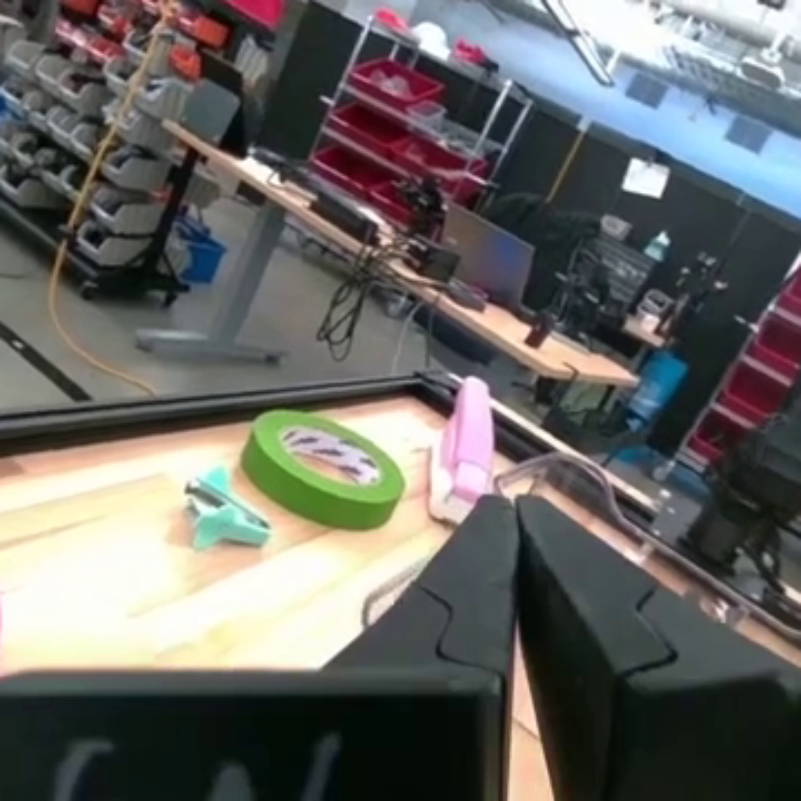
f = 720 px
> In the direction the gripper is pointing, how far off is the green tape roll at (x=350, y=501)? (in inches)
approximately 13.5 inches
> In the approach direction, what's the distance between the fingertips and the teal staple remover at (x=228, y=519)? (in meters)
approximately 0.270 meters
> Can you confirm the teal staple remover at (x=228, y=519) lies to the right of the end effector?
nope
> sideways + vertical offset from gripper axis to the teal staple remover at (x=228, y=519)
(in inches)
left by 5.5 inches, then down by 5.8 inches
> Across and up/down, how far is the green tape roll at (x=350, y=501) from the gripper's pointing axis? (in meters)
left by 0.082 meters, then down by 0.173 meters
